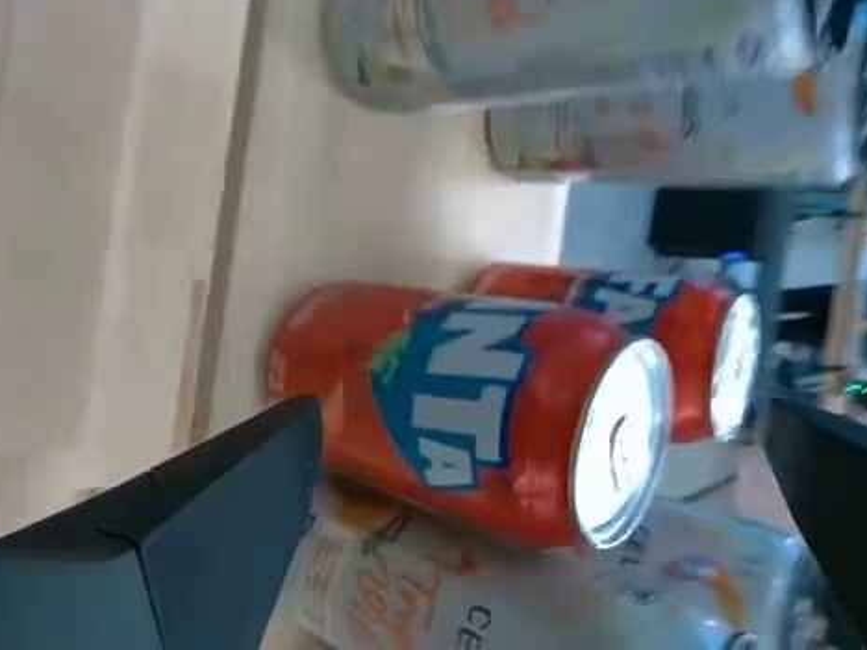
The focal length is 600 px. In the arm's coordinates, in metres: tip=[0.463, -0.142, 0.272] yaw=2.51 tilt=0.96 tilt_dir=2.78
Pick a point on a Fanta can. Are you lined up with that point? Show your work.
Fanta can: at (491, 419)
Where the gripper would land if lowered vertically: (37, 306)
Offset right in the picture ≈ 0.019 m
Offset up in the picture ≈ -0.011 m
Picture right, in the arm's axes = (cos(yaw), sin(yaw)) = (cos(2.51), sin(2.51)) = (-0.807, 0.590)
Picture up, in the arm's axes = (-sin(yaw), cos(yaw)) = (-0.590, -0.807)
Move = offset right · picture right + offset up · picture up = 0.019 · (-0.807, 0.590) + (-0.011) · (-0.590, -0.807) = (-0.009, 0.020) m
Target = tip + move = (0.463, -0.142) + (-0.009, 0.020) = (0.454, -0.122) m
Length of the move = √((-0.009)² + 0.020²) = 0.022 m
Lined up (within 0.02 m)? 0.022 ≥ 0.02, so no
